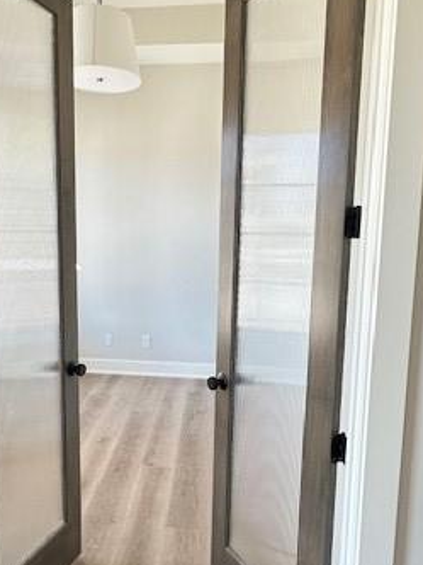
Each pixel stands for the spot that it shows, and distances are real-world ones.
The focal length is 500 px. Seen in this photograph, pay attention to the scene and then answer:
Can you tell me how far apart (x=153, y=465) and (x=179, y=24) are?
11.0ft

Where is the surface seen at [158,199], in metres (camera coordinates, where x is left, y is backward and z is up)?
(0.53, -4.86, 0.80)

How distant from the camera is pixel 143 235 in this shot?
4914 millimetres

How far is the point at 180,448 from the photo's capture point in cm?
347

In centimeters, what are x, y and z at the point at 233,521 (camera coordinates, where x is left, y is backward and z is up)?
(-8, -205, -96)

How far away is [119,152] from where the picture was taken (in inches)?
190

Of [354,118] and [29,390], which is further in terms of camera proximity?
[29,390]

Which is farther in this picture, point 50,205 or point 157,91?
point 157,91

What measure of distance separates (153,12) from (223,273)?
3042mm

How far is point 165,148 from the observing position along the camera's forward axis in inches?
189

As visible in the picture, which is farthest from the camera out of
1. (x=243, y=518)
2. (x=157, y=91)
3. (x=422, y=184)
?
(x=157, y=91)

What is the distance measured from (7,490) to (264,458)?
920 millimetres

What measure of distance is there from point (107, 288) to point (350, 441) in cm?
390

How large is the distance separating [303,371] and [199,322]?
3413 mm

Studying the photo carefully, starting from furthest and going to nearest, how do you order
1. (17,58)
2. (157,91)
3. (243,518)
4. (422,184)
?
(157,91), (243,518), (17,58), (422,184)

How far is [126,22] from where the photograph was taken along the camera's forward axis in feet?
9.48

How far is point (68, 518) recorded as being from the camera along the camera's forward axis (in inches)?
84.9

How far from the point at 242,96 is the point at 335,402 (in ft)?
3.69

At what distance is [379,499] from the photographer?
1.33 m

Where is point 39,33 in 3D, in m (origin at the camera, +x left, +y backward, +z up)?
(0.63, -1.78, 0.91)

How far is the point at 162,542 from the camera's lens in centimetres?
243

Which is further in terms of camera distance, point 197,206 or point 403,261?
point 197,206

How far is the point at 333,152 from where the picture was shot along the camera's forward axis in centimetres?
142
